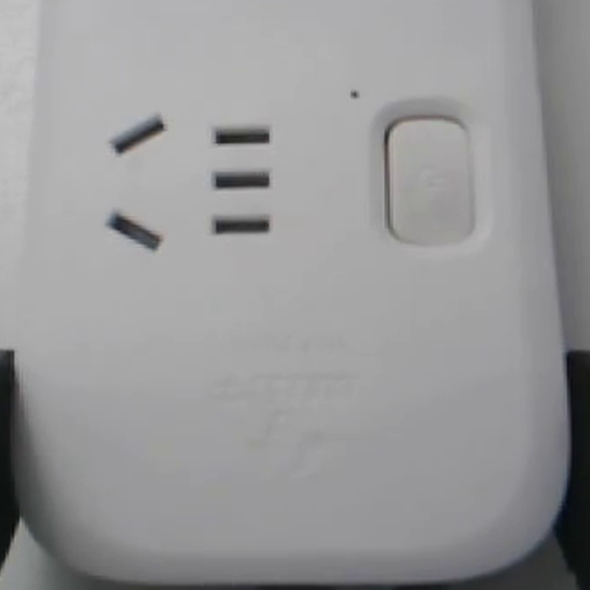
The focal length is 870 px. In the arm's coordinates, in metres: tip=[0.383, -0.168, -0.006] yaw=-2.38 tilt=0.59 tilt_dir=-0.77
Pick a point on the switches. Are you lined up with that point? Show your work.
Switches: at (431, 179)
Going straight down, the gripper lands at: (297, 450)
Gap right in the picture ≈ 0.017 m
Gap up in the picture ≈ 0.034 m
Picture right, in the arm's axes = (cos(yaw), sin(yaw)) = (cos(-2.38), sin(-2.38)) = (-0.724, -0.690)
Picture up, in the arm's axes = (-sin(yaw), cos(yaw)) = (0.690, -0.724)
Move = gap right * picture right + gap up * picture up = 0.017 * (-0.724, -0.690) + 0.034 * (0.690, -0.724) = (0.011, -0.036) m
New position = tip + move = (0.383, -0.168) + (0.011, -0.036) = (0.394, -0.204) m
Distance to move = sqrt(0.011^2 + (-0.036)^2) = 0.038 m
Lined up (within 0.02 m)? 0.038 >= 0.02, so no
